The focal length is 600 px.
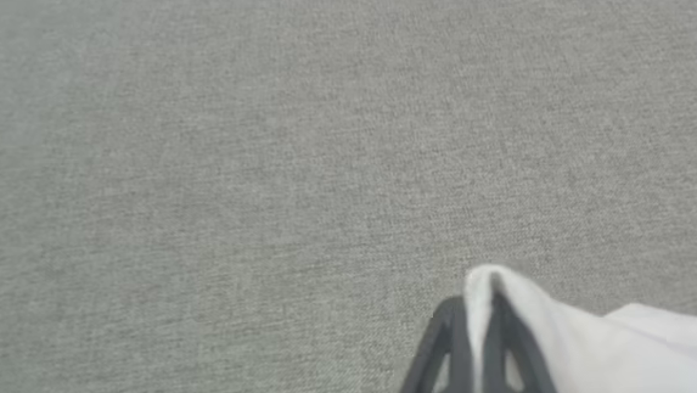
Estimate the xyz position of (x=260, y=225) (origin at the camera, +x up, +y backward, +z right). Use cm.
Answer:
(-1.0, -21.2, -2.8)

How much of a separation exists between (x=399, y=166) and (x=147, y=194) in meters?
0.088

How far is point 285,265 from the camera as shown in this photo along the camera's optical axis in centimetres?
19.9

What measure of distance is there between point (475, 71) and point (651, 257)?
114 millimetres

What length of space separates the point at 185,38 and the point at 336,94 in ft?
0.295

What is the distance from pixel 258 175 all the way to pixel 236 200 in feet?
0.042

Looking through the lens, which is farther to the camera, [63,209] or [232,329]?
[63,209]

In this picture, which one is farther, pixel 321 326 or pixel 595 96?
pixel 595 96

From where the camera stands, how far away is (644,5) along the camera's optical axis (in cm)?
27.1

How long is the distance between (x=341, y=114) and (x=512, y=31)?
0.091 metres

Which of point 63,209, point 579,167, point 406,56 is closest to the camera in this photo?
point 579,167

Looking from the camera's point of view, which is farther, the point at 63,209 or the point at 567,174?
the point at 63,209

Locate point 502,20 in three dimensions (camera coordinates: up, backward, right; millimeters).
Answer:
(83, -278, 71)

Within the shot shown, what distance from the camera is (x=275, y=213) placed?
0.705ft

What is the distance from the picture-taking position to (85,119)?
27.0 centimetres

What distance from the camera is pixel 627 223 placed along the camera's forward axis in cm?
18.4

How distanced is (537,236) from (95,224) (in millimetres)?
149

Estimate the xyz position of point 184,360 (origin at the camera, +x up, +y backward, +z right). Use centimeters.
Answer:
(-4.7, -18.2, -4.6)

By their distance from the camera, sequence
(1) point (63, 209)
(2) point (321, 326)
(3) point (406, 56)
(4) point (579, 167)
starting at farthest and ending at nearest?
(3) point (406, 56) > (1) point (63, 209) > (4) point (579, 167) > (2) point (321, 326)

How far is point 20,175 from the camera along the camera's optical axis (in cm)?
25.3

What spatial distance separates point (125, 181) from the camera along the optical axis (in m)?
0.239

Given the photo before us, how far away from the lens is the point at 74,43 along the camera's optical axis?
320mm

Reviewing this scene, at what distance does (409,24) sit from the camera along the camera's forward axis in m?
0.286
